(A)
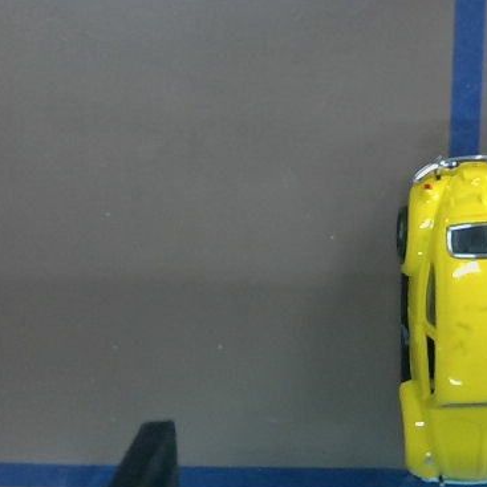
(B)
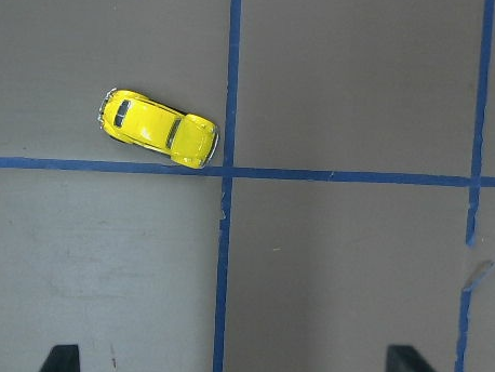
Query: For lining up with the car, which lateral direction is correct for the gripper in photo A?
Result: right
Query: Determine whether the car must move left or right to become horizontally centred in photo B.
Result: right
